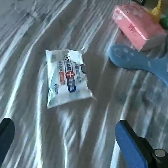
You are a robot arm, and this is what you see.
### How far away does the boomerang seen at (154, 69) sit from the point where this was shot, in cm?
32.0 cm.

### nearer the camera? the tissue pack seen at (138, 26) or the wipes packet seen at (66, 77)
The wipes packet.

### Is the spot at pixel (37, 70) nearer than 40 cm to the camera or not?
Yes.

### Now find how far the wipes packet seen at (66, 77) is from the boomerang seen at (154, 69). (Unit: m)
0.198 m.

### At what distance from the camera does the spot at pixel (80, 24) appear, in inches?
13.1 in.

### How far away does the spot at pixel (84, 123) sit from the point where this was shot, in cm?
23.4 cm.

